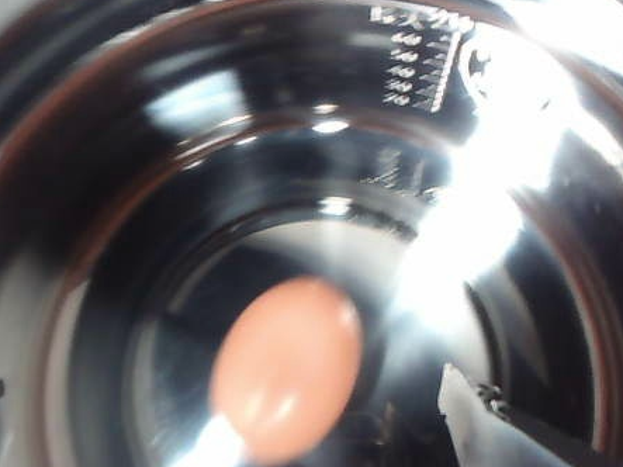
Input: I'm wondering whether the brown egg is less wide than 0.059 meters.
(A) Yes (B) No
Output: (A) Yes
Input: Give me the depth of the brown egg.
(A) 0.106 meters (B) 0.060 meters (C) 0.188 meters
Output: (C) 0.188 meters
